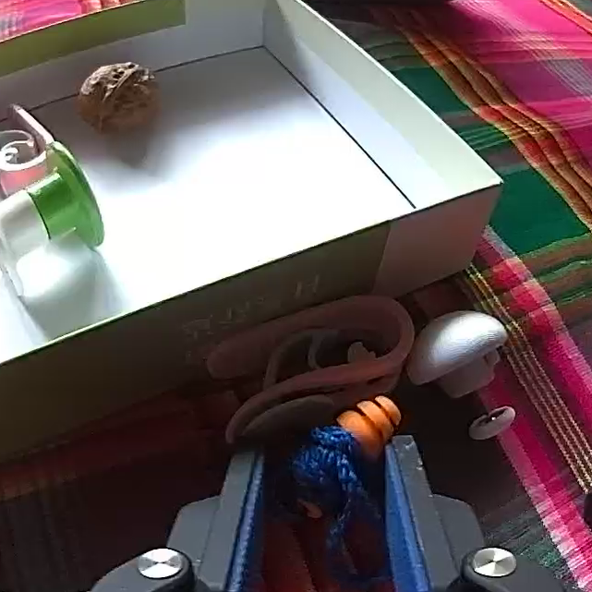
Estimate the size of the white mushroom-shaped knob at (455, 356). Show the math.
Actual span ≈ 2.0 cm
Endpoints: (442, 391), (473, 310)
Span in the image = √((473 - 442)² + (391 - 310)²) = 87 px
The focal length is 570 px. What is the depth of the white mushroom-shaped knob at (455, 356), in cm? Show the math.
Depth = focal length × actual span / span in the image = 570 × 2.0 / 87 = 13.1 cm
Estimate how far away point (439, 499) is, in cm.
9.7
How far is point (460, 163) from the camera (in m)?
0.147
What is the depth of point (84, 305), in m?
0.147
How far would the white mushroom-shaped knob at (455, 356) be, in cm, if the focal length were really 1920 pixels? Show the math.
Depth = focal length × actual span / span in the image = 1920 × 2.0 / 87 = 44.1 cm
